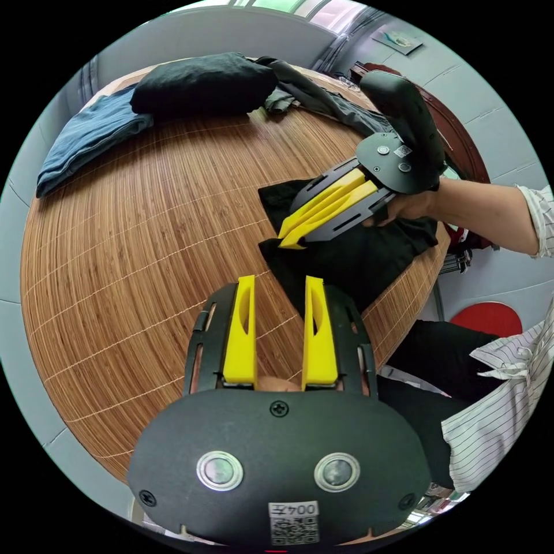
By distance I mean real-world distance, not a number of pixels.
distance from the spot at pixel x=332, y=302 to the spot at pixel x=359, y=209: 7.4 cm
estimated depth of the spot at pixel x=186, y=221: 14.7 cm
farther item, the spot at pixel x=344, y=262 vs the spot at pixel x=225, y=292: the spot at pixel x=344, y=262
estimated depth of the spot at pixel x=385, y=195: 9.8 cm
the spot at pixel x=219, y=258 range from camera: 15.3 cm
